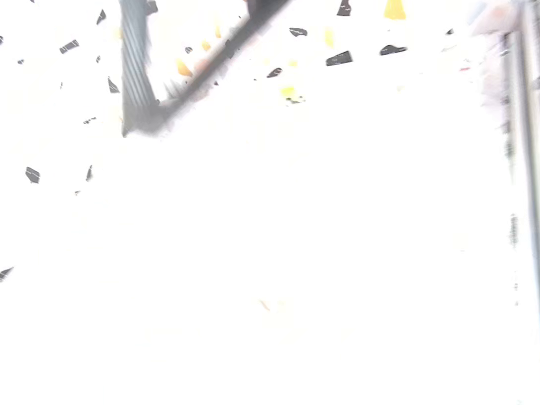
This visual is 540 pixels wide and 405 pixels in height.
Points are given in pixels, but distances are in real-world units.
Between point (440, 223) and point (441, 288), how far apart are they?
7.3cm

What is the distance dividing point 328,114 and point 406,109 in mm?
115

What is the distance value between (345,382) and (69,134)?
678 millimetres

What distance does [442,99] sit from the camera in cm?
49.0

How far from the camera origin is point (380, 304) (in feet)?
1.027

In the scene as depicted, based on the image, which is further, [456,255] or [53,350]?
[53,350]

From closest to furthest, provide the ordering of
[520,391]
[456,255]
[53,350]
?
1. [520,391]
2. [456,255]
3. [53,350]

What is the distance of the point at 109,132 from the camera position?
2.464 ft

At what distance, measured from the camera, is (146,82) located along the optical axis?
4.13 inches

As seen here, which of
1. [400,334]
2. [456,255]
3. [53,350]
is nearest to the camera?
[400,334]

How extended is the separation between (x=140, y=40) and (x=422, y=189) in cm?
35.5

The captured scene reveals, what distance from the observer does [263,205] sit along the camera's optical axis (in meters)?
0.460

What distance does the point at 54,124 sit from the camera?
2.108 ft

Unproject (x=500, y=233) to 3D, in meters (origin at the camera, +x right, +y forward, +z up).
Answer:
(0.210, 0.328, -0.029)

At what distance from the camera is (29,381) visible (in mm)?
378

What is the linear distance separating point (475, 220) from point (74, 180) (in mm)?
703

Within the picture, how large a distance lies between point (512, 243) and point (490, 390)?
13.1 cm

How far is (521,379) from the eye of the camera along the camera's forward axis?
24.6 centimetres

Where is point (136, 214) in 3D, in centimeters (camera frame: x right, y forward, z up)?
(-22.9, 55.1, -2.1)

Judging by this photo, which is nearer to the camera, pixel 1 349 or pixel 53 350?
pixel 53 350

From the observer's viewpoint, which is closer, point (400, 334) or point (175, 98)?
point (175, 98)

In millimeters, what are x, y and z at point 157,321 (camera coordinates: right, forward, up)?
(-125, 349, -123)

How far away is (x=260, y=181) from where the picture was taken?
49.9cm
